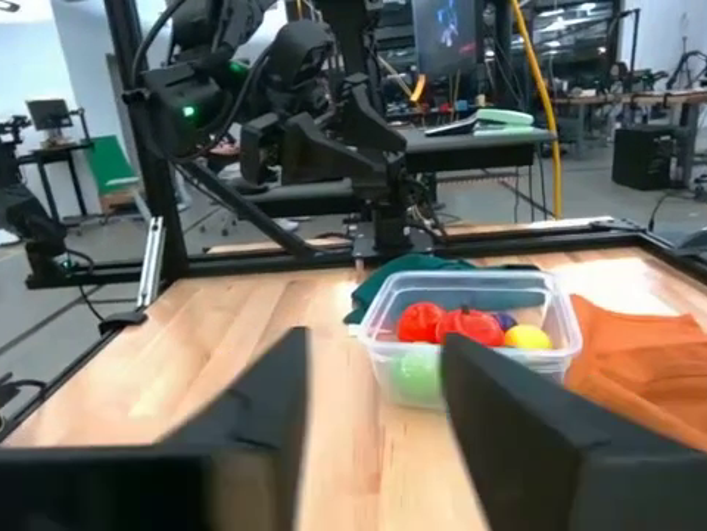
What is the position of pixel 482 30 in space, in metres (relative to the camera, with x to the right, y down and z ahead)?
(0.252, -0.463, 0.966)

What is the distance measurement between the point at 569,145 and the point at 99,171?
190.47 inches

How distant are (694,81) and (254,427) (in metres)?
5.36

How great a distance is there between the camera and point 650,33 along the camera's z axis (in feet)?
14.50

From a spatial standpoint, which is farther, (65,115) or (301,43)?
(65,115)

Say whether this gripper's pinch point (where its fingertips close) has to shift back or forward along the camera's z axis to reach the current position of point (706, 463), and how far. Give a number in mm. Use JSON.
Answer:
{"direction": "back", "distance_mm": 64}

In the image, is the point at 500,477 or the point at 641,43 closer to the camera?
the point at 500,477

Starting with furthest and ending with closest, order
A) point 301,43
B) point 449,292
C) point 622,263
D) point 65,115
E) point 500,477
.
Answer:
point 65,115 > point 622,263 > point 449,292 > point 301,43 > point 500,477

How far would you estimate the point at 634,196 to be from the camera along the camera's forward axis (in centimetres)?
398.7

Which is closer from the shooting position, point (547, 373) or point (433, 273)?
point (547, 373)

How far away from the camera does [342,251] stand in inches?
30.59

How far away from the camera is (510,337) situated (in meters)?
0.43

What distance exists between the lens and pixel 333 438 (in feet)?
1.24

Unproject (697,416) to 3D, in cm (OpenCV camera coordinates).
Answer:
(21.8, 9.6, 31.6)

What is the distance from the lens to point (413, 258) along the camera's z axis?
0.67 meters

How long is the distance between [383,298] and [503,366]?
0.37 m

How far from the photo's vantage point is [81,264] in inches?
32.65

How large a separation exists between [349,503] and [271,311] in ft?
1.11

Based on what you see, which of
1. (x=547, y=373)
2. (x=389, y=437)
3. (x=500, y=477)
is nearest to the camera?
(x=500, y=477)

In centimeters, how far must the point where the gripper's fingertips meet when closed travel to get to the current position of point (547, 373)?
27.9

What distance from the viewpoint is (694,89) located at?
13.131ft

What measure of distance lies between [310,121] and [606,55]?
5.07 m

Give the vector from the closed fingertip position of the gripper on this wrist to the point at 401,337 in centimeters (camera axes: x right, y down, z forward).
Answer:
(4.2, 5.0, 36.4)

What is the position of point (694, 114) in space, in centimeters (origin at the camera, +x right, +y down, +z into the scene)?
(276.6, -122.8, 407.1)

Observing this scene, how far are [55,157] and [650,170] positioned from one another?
5360 millimetres

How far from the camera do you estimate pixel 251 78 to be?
0.44m

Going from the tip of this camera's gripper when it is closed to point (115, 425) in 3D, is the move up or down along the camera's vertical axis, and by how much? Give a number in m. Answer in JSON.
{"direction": "down", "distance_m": 0.123}
